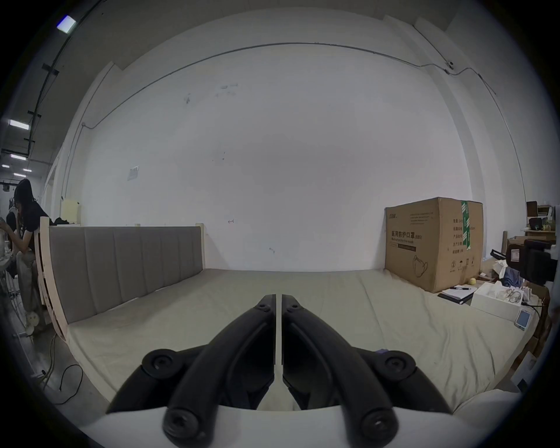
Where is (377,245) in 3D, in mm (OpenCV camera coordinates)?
(787, 170, 1195)

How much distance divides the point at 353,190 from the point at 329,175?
233 millimetres

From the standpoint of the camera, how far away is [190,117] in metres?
1.359

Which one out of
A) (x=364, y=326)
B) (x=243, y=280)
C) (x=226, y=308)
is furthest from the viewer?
(x=243, y=280)

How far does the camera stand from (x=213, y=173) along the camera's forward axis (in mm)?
1322

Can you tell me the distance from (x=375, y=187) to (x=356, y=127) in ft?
1.889

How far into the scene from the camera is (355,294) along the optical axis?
729mm

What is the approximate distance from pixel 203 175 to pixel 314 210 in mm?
999

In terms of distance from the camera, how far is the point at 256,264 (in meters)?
1.280

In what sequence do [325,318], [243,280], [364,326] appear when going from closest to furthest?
1. [364,326]
2. [325,318]
3. [243,280]

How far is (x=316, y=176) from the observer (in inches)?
49.05

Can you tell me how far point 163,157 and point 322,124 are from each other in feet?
5.280

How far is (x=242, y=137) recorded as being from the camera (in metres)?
1.304

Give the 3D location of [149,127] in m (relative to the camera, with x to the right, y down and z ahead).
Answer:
(-1.642, -1.221, 1.410)

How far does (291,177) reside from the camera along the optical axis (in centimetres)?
126.3

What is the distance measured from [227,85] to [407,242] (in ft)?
7.224

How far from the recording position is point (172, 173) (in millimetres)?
1360

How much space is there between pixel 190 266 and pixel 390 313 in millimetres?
1233

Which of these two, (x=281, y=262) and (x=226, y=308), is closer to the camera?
(x=226, y=308)

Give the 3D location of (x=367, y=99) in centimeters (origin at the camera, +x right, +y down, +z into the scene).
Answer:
(86.9, -125.9, 119.8)

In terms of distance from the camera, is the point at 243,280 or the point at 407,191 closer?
the point at 243,280

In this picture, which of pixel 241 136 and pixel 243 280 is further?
pixel 241 136

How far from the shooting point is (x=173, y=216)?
135.1 cm
